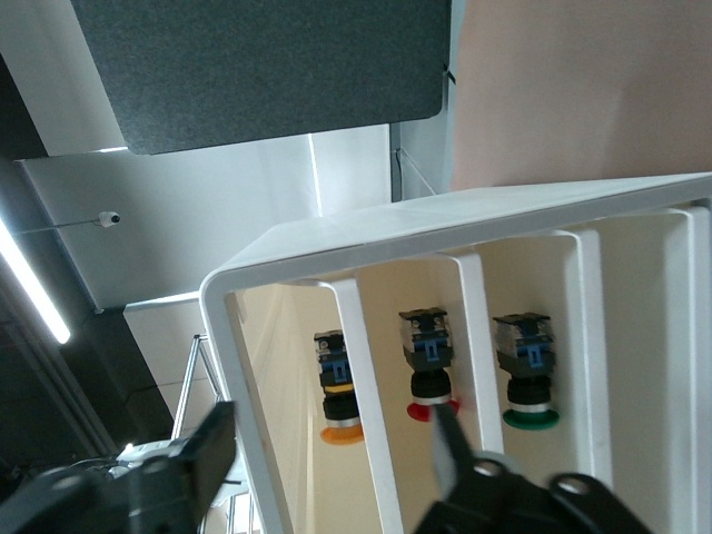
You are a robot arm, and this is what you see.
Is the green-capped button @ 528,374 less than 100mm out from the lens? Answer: Nope
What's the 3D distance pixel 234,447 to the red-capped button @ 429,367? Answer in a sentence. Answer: distance from pixel 234,447 to the red-capped button @ 429,367 is roughly 179mm
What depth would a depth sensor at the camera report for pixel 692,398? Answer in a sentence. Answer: Pixel 692,398 appears at a camera distance of 265mm.
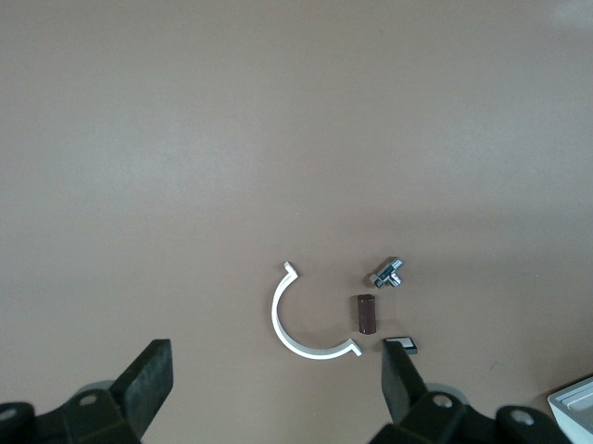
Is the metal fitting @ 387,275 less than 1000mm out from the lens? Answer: Yep
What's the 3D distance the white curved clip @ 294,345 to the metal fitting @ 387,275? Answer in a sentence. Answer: distance from the white curved clip @ 294,345 to the metal fitting @ 387,275 is roughly 198mm
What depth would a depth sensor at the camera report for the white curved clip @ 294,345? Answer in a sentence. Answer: The white curved clip @ 294,345 appears at a camera distance of 610mm.
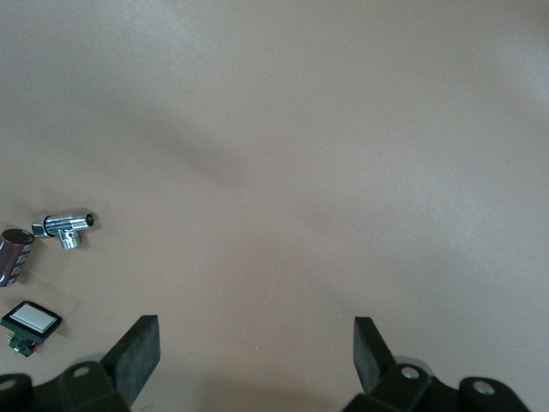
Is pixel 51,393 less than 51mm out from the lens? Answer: Nope
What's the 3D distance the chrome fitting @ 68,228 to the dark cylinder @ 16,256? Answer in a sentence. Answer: distance from the chrome fitting @ 68,228 to the dark cylinder @ 16,256 is roughly 69mm
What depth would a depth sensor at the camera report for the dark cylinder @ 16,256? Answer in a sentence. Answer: The dark cylinder @ 16,256 appears at a camera distance of 364mm.
